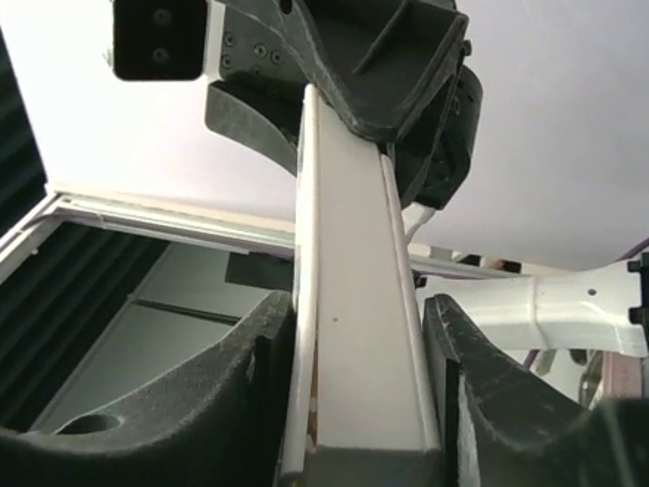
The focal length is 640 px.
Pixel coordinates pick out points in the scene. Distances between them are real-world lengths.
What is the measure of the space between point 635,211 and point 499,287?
1.189ft

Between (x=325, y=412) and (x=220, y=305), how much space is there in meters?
3.846

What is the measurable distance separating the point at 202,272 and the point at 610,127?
3508 millimetres

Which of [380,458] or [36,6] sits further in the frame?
[36,6]

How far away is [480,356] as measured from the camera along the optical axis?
0.325 ft

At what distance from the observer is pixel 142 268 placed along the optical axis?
4048 mm

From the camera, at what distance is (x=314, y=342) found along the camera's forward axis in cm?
12.1

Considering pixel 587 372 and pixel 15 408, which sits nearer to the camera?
pixel 587 372

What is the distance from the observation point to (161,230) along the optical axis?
998 millimetres

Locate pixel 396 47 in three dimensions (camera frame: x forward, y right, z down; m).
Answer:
(0.223, 0.026, -0.069)

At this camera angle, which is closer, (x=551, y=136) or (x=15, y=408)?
(x=551, y=136)

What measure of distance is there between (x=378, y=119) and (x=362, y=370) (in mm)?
91

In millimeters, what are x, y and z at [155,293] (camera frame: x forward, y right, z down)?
(3985, -1004, 300)

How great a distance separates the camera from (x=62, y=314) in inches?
140.92

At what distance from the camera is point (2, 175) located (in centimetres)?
302.4

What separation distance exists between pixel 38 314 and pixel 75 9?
2.841 metres

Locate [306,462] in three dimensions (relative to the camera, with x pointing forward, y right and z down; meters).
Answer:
(0.104, -0.003, 0.035)

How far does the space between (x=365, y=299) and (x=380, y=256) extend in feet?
0.049

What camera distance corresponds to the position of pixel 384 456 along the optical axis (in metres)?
0.103

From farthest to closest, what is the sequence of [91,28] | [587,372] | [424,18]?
[587,372]
[91,28]
[424,18]

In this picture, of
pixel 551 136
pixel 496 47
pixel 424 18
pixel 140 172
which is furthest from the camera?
pixel 140 172

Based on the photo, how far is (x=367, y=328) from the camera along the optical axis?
0.124 metres

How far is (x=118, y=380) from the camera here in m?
3.672
